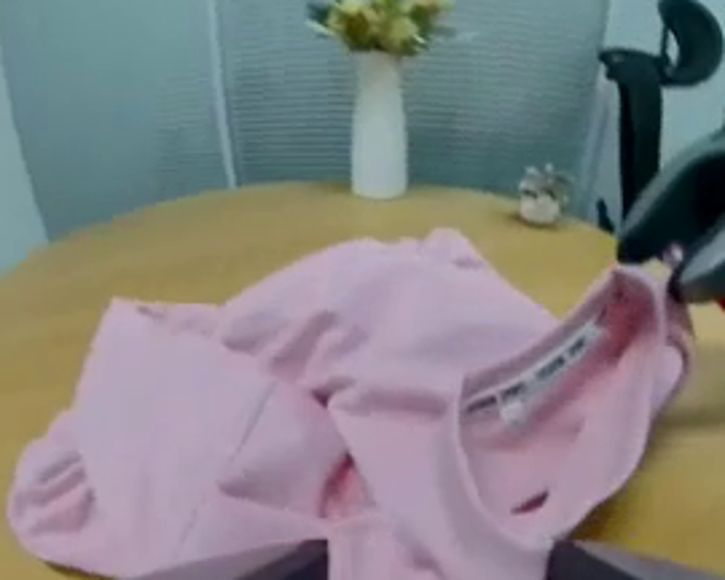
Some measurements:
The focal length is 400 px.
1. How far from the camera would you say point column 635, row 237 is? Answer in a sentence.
The depth of point column 635, row 237 is 8.1 inches.
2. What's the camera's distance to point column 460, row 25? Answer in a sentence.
Point column 460, row 25 has a depth from the camera of 38.0 inches.
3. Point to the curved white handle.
No curved white handle in view, so I can't say.
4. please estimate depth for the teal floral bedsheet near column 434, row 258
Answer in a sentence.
I don't see a teal floral bedsheet.
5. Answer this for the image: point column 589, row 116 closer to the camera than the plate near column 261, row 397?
I don't see a plate.
